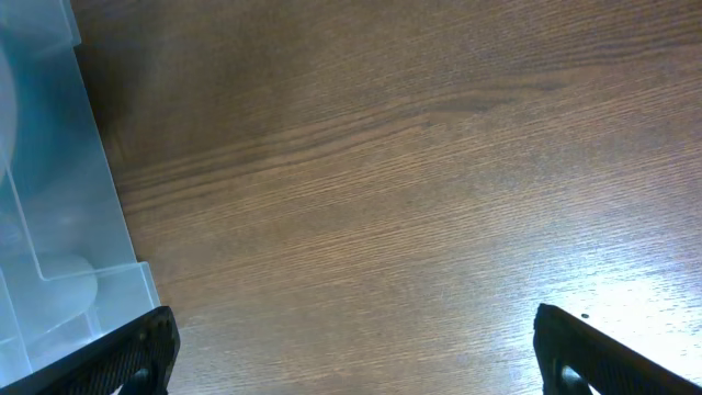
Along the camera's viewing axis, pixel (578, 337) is 7.7cm out.
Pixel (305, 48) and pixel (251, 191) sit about 12.7cm from each other.
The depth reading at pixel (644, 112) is 25.9cm.
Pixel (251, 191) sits 30.2cm from the camera.
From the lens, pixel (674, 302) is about 26.0cm away.
